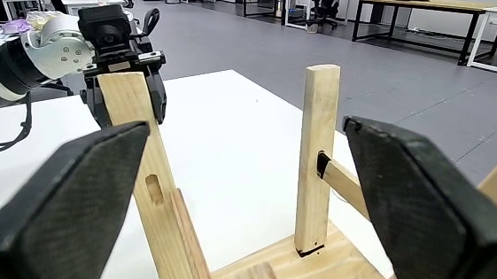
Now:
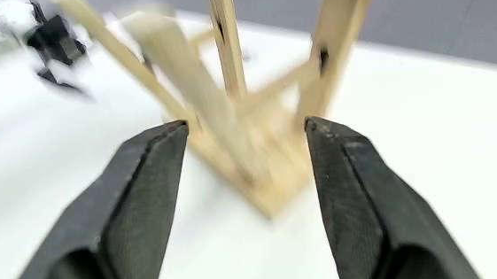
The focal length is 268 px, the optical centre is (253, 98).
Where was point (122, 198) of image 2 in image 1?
on the gripper
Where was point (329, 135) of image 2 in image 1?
on the gripper
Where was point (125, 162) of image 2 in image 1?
on the gripper
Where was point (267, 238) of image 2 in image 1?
out of view
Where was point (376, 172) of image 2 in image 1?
on the gripper
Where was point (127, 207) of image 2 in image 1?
on the gripper
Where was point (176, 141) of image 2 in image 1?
on the gripper
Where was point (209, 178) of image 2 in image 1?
out of view
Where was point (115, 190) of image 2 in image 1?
on the gripper
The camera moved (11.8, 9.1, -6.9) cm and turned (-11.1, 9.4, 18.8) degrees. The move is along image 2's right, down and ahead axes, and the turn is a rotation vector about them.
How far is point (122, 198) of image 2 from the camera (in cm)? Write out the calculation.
Same point in image 1: it moves with the camera, so can't triangulate
Depth ~ 5.8 cm
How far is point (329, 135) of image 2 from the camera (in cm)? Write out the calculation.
Same point in image 1: it moves with the camera, so can't triangulate
Depth ~ 7.9 cm
